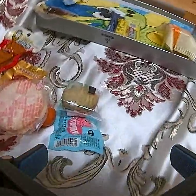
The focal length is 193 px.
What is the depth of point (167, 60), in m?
0.33
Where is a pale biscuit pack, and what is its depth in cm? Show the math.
Position in the image: (80, 98)
Opposite edges: (62, 92), (97, 104)
Apparent span = sqrt((97 - 62)**2 + (104 - 92)**2) = 37 px
True span ~ 5.1 cm
Distance = focal length * true span / apparent span = 193 * 5.1 / 37 = 26.6 cm
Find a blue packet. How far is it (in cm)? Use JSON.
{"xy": [76, 132], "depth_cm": 23.2}
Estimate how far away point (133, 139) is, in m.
0.25
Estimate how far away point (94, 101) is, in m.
0.26
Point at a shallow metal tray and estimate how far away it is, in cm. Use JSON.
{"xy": [149, 49], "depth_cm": 32.8}
